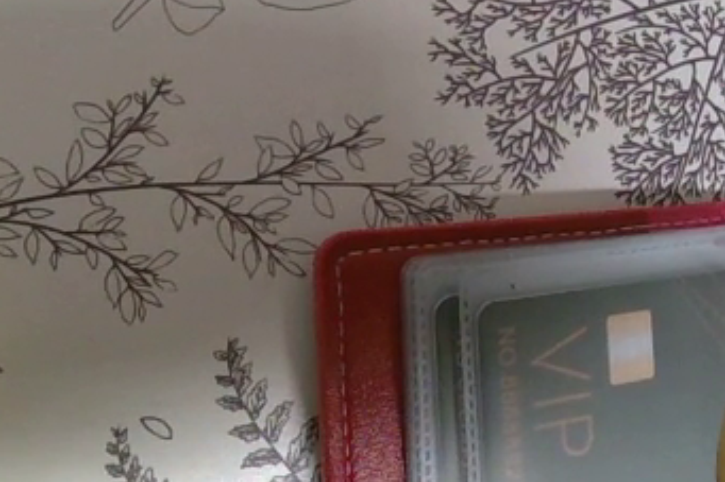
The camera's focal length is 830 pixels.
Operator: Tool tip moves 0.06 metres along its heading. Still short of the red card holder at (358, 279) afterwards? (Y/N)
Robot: N
